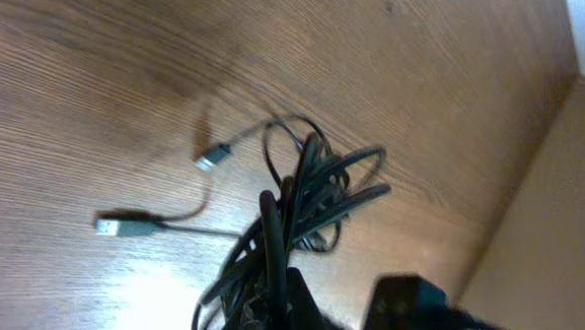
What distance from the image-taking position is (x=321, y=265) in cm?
41.4

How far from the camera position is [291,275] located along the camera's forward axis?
0.086 metres

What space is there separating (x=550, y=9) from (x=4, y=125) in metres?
0.750

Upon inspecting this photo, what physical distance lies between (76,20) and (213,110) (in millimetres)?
102

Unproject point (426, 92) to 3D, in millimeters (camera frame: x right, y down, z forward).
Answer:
(170, -91, 423)

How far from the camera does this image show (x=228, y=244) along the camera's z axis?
309 mm

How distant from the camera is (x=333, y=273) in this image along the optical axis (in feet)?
1.432

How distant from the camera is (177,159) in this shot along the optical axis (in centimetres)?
25.0

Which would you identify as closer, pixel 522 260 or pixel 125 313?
pixel 125 313

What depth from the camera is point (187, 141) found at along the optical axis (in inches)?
9.80

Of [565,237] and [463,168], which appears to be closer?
[463,168]

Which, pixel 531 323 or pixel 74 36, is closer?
pixel 74 36

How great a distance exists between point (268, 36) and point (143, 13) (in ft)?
0.309

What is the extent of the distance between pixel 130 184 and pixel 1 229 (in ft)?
0.253

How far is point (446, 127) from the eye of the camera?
1.598 feet

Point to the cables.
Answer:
(313, 192)

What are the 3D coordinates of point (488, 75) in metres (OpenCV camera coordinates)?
(0.300, -0.137, 0.510)

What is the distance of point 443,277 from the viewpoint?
70.2 centimetres
